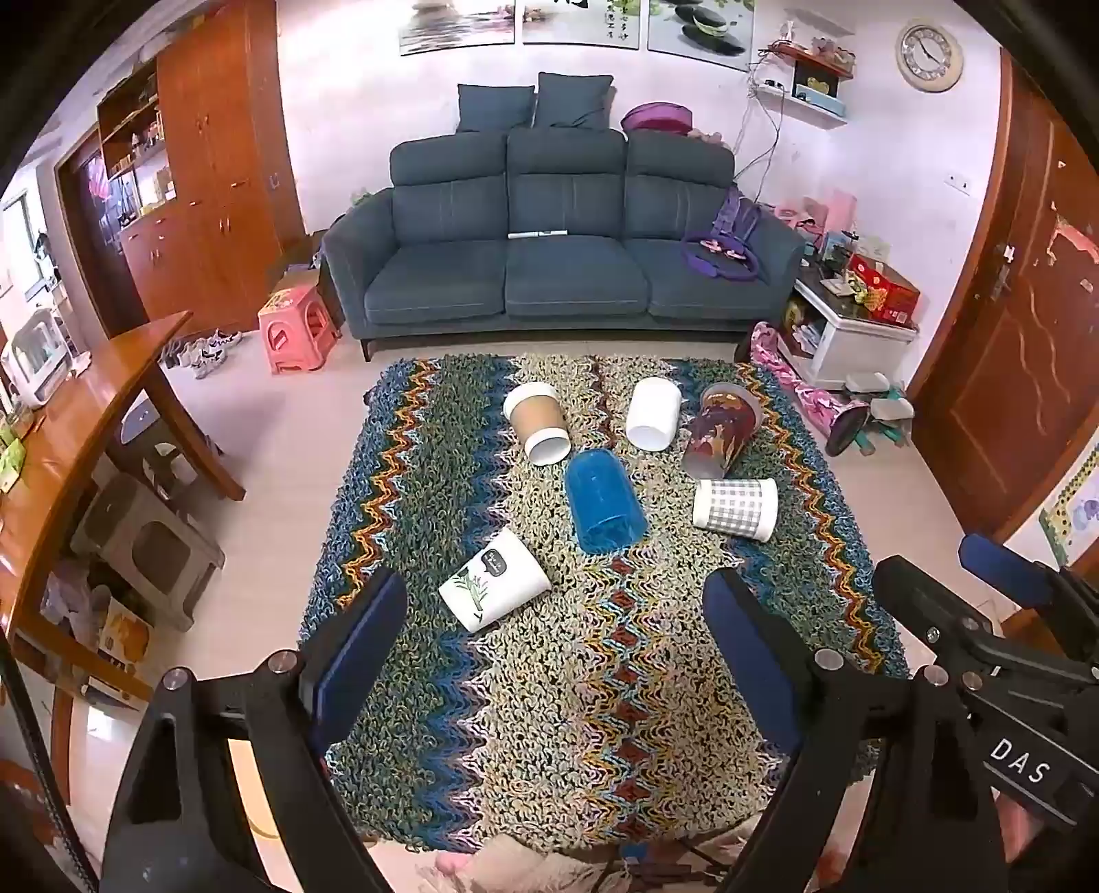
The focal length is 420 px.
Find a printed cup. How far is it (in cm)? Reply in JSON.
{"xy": [727, 507], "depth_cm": 39.8}
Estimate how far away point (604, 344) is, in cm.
164.3
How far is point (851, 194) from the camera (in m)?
1.519
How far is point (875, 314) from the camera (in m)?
1.349
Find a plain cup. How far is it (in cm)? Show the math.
Location: (654, 404)
Endpoints: (628, 411), (679, 417)
Span in the image = sqrt((679 - 628)^2 + (417 - 411)^2) = 51 px
True span ≈ 6.4 cm
Distance from the camera = focal length * true span / span in the image = 420 * 6.4 / 51 = 52.7 cm
